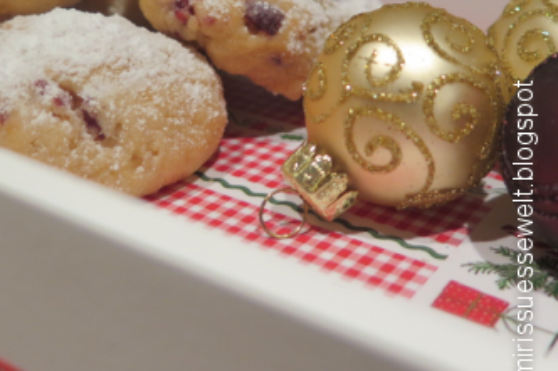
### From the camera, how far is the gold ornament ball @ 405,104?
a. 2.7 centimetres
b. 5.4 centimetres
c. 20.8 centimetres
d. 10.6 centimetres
c

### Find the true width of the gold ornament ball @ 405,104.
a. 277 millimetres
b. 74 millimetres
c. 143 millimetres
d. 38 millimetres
d

